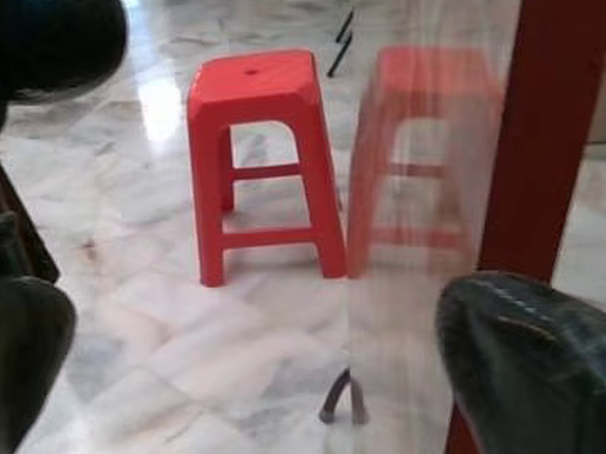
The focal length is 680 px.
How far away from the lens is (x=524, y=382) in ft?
0.258

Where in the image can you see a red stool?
(271, 157)

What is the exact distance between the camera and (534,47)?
0.480ft

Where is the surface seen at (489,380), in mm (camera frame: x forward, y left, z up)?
(87, -23, -19)

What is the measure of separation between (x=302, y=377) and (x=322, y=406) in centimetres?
8.6

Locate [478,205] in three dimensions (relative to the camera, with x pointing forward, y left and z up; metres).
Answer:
(0.171, -0.042, 0.005)

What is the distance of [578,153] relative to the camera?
156mm

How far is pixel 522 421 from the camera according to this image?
0.079 metres

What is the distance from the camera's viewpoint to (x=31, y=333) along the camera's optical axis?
3.42 inches

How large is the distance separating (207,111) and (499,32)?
45.72 inches

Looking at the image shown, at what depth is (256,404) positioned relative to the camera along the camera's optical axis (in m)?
1.199

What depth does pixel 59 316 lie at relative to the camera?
3.79 inches

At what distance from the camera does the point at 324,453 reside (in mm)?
1087
